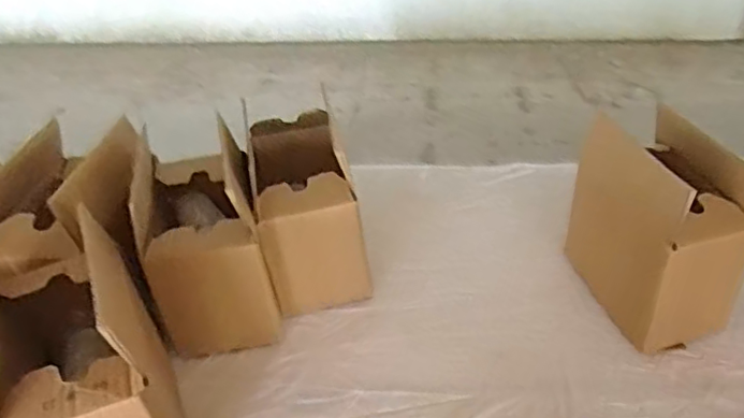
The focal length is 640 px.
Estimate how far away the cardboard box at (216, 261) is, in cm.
60.9
